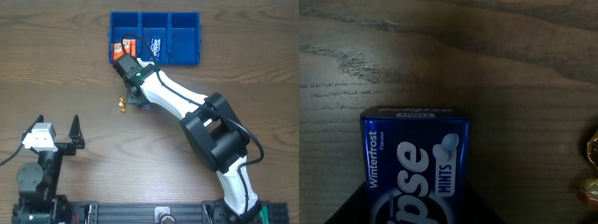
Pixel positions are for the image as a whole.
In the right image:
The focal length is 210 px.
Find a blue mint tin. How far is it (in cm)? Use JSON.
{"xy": [417, 167], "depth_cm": 6.9}
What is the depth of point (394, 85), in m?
0.091
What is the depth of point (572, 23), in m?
0.086
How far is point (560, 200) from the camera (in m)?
0.100
